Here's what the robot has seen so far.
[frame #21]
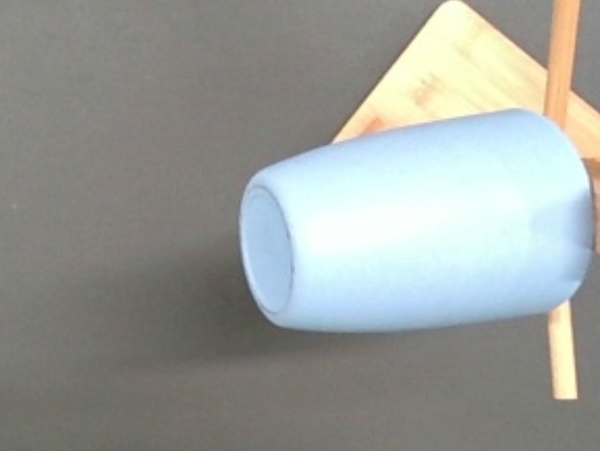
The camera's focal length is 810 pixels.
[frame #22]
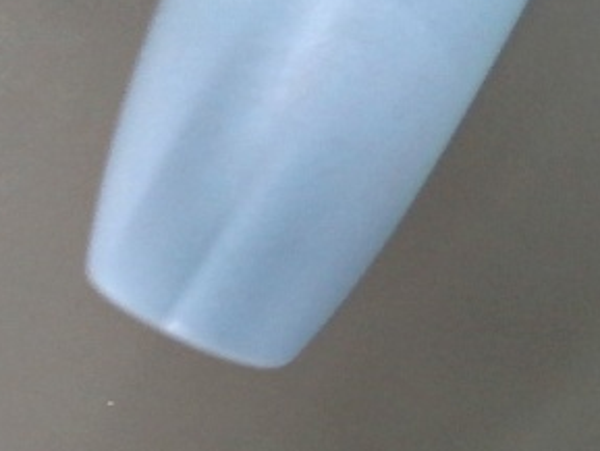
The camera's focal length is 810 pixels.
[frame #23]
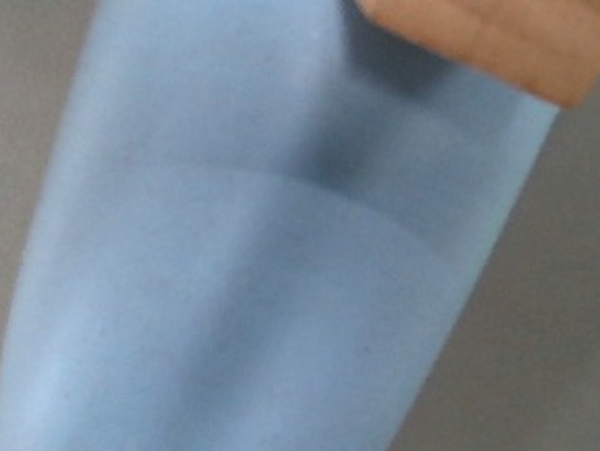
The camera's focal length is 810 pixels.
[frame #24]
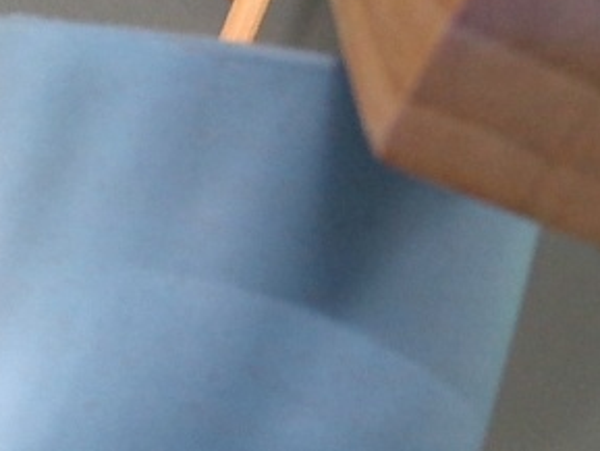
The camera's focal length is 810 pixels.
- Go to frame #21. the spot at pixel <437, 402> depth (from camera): 61 cm
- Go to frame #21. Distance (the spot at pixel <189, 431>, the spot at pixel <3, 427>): 15 cm
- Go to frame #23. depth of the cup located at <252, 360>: 11 cm
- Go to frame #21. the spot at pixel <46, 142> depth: 58 cm
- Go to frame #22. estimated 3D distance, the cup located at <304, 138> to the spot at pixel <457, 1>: 4 cm
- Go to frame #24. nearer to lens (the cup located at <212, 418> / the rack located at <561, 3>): the rack
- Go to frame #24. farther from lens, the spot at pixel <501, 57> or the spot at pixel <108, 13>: the spot at pixel <108, 13>
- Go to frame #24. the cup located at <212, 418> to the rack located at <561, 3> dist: 6 cm
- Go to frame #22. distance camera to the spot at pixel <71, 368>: 62 cm
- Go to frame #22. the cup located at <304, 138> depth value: 16 cm
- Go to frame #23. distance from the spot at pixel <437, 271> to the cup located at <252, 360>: 3 cm
